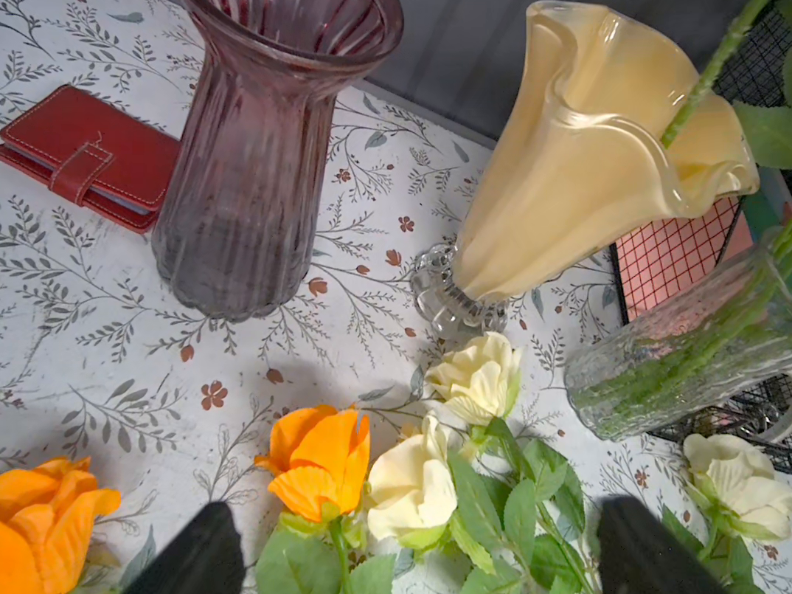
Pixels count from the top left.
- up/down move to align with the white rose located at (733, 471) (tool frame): 240 mm down
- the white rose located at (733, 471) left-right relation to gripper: Right
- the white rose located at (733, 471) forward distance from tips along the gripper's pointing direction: 210 mm
